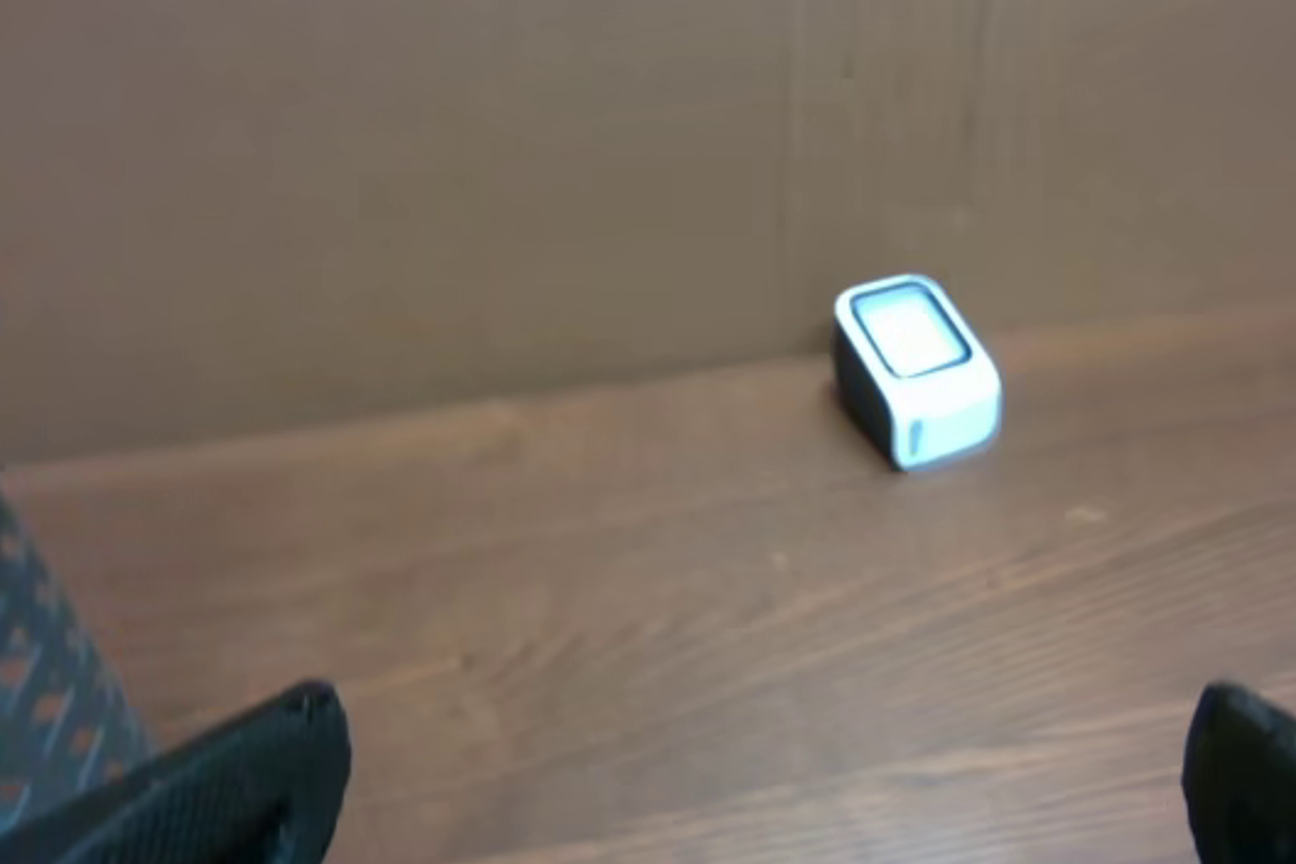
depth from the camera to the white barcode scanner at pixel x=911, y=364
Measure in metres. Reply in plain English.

Estimated at 0.560 m.

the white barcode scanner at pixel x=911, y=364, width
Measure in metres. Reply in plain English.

Looks like 0.105 m.

